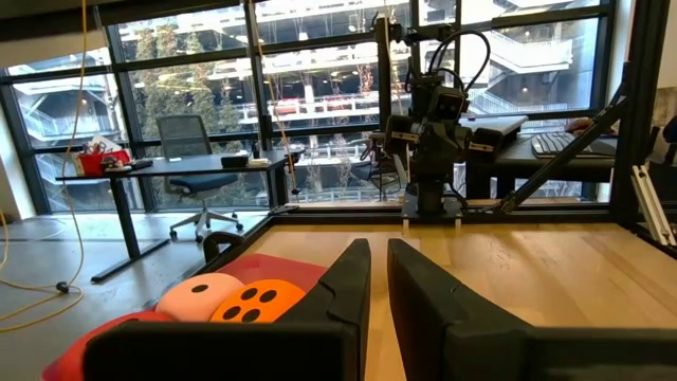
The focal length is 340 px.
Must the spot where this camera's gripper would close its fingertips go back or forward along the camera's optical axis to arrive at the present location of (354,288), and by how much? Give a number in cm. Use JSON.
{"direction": "back", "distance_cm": 3.7}

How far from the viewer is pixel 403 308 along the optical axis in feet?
0.273

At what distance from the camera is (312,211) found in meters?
0.675

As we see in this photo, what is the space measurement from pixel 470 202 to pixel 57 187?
11.945 ft

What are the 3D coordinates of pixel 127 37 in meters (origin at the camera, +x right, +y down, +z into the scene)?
(-1.592, -1.162, 2.524)

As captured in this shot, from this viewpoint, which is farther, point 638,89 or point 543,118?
point 543,118

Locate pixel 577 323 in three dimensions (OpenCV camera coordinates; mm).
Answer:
(229, 126, 329)

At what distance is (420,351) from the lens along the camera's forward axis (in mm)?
71

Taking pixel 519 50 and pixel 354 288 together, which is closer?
pixel 354 288

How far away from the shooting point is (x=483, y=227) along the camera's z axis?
550 millimetres

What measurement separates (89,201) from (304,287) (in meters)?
3.344

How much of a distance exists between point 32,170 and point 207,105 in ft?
5.887

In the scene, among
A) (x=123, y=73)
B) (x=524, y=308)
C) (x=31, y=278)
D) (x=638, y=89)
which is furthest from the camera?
(x=123, y=73)

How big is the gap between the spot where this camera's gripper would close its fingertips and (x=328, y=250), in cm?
42.3

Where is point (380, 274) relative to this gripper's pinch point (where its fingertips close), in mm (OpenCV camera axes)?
(41, 88, 343)

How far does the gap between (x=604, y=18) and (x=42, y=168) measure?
14.107 feet

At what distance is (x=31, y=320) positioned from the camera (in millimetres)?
1573

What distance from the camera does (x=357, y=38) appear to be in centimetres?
221.4

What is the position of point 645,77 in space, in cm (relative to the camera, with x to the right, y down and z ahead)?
(43.0, -16.4, 47.9)

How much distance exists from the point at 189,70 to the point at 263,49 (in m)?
0.627

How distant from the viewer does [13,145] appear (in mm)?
2862

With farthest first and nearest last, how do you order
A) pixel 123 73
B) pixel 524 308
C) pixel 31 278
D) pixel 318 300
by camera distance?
1. pixel 123 73
2. pixel 31 278
3. pixel 524 308
4. pixel 318 300

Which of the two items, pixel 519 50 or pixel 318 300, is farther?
pixel 519 50

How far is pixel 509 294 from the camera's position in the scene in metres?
0.386

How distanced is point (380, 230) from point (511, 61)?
1953 mm

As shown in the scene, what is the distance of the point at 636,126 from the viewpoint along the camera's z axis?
499 mm

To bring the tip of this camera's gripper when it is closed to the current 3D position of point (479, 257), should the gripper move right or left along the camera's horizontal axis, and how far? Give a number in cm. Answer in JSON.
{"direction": "right", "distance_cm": 17.9}
